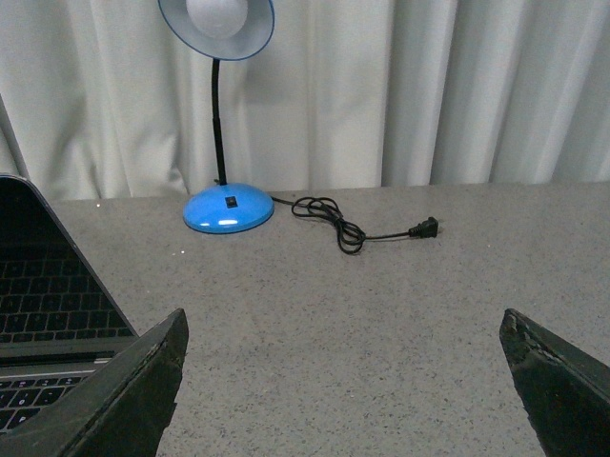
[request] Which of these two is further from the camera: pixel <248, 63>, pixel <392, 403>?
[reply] Pixel <248, 63>, it's more distant.
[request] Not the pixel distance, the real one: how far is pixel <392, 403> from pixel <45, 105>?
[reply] They're about 64.0 cm apart.
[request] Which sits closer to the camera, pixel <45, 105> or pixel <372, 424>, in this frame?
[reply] Pixel <372, 424>, I think.
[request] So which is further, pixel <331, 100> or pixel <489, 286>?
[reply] Looks like pixel <331, 100>.
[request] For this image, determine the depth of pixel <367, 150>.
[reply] I'd say 65.3 cm.
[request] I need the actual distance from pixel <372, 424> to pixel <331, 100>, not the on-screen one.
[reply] Roughly 48.4 cm.
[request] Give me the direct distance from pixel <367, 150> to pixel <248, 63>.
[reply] 24.0 cm or so.
